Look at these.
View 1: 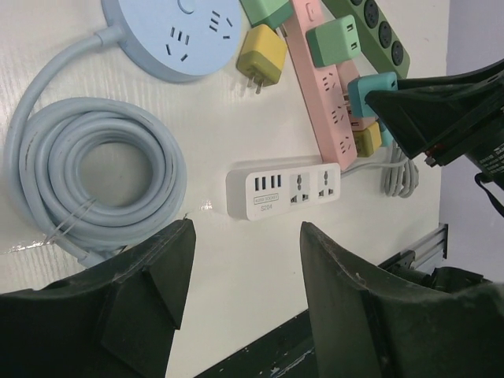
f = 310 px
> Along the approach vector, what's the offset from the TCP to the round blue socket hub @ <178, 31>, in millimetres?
160 mm
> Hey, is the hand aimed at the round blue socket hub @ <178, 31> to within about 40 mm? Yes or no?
no
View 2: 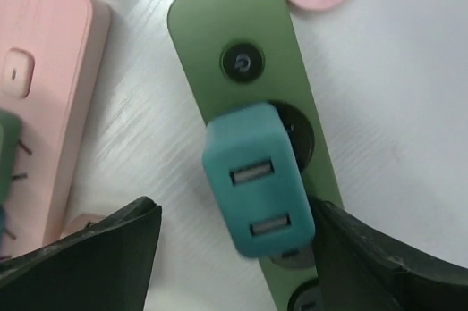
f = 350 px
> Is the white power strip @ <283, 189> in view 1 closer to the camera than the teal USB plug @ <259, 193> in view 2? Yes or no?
no
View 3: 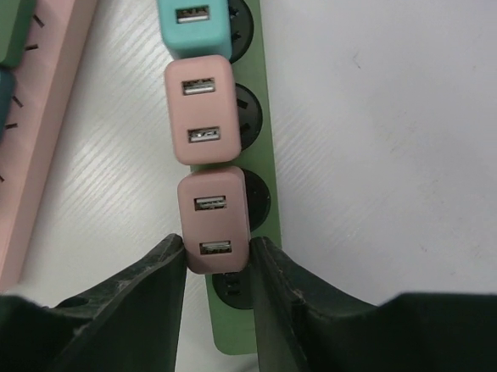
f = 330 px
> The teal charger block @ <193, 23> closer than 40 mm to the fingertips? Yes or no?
no
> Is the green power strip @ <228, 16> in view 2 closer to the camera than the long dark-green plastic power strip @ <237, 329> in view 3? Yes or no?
yes
